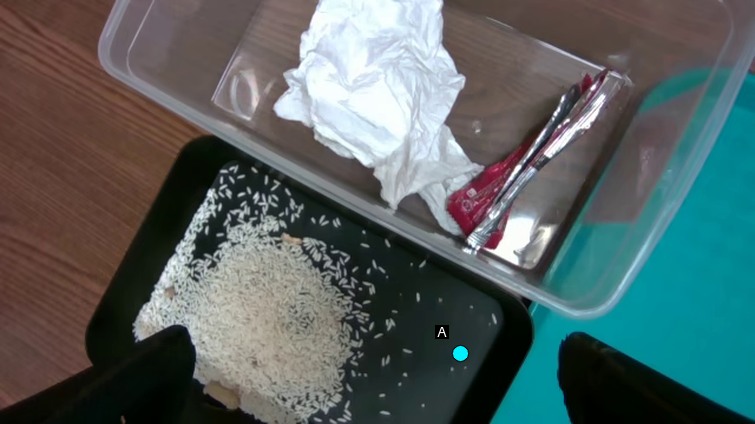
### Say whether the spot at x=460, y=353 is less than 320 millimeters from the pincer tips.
Yep.

